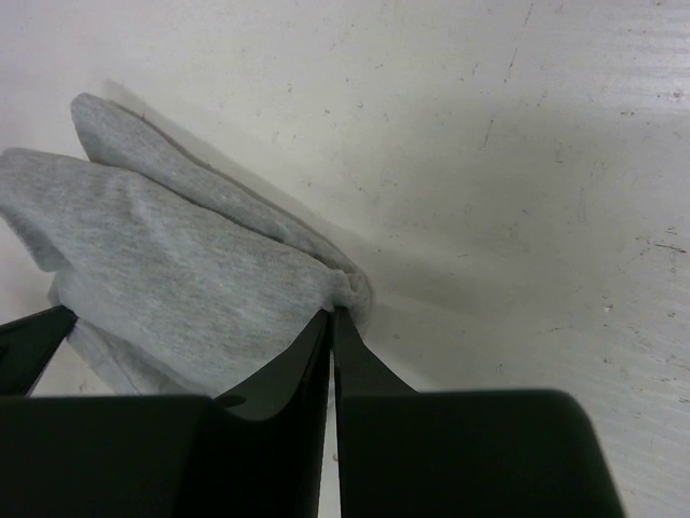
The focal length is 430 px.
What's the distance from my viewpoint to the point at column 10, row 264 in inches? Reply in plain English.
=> The camera is 15.2 inches from the point at column 10, row 264.
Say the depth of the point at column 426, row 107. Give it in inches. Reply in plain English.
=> It's about 5.0 inches away.
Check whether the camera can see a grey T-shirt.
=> Yes
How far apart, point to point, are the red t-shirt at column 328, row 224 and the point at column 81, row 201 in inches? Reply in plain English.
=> I don't see the red t-shirt anywhere in the frame.
